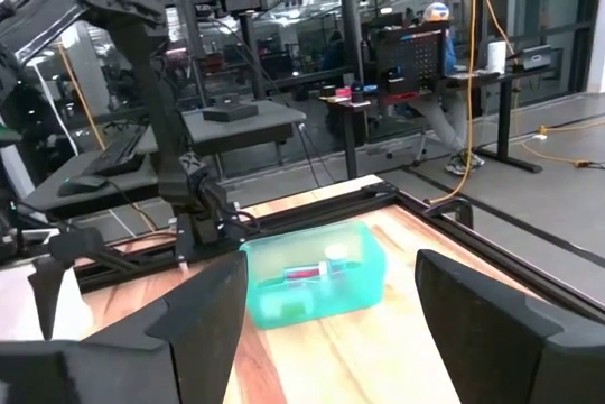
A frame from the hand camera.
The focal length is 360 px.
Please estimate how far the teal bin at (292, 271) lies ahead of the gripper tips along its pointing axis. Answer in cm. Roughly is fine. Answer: roughly 34 cm
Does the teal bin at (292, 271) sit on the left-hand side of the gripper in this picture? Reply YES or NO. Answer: YES
